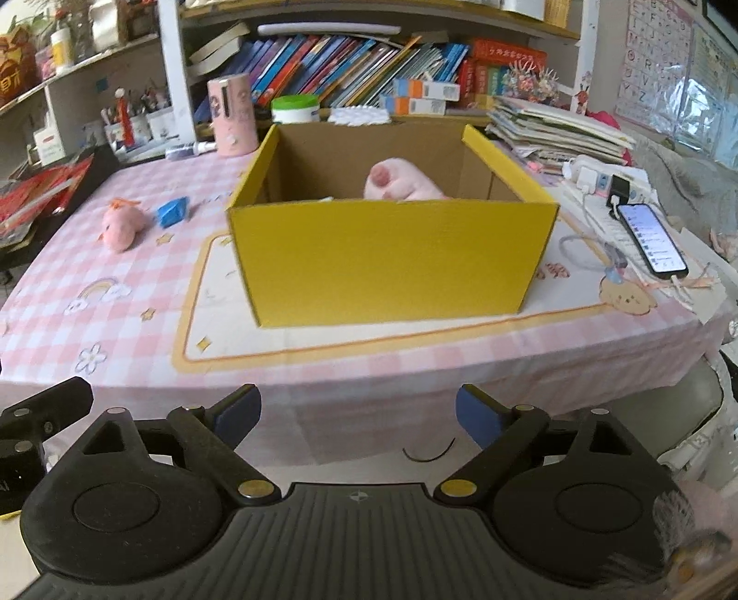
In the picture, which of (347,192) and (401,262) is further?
(347,192)

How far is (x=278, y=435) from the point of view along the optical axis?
0.303 metres

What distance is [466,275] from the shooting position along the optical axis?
262 mm

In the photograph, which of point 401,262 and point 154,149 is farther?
point 154,149

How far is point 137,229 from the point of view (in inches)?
15.64

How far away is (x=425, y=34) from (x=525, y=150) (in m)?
0.395

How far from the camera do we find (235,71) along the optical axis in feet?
2.003

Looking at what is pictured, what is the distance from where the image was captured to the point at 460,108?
0.716m

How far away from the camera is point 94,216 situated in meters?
0.473

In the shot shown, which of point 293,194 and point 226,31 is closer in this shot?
point 293,194

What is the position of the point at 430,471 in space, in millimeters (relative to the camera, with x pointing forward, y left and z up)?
(869, -206, -456)

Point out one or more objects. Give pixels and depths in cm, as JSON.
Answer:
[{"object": "pink plush", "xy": [401, 185], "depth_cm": 34.6}, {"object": "yellow box", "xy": [392, 259], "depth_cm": 24.5}]

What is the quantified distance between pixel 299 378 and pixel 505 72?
902mm

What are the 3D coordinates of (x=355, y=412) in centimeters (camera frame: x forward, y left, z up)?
(28.9, 0.1, -9.1)

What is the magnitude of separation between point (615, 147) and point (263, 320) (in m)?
0.725

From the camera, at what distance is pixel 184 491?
1.99 inches

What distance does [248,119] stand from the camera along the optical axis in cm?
57.0

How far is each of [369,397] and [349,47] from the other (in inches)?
28.64
